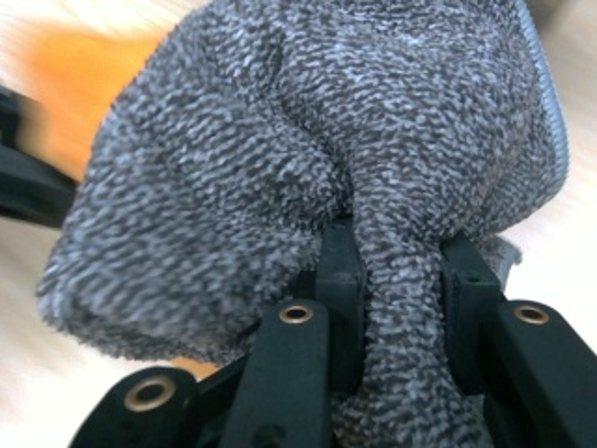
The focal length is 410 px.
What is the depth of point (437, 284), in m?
0.08
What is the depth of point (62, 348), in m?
0.18
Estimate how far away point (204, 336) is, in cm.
8.4
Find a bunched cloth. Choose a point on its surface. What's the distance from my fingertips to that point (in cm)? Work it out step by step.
Where the fingertips would meet: pixel (385, 247), depth ≈ 11.2 cm
Bunched cloth: pixel (314, 140), depth ≈ 9.3 cm
Ahead = object depth - fingertip depth = 9.3 - 11.2 = -1.9 cm
Right of the fingertips ≈ -1.8 cm
Down from the fingertips ≈ -2.5 cm
Total distance = sqrt(ahead^2 + right^2 + down^2) = sqrt((-1.9)^2 + (-1.8)^2 + (-2.5)^2) = 3.6 cm
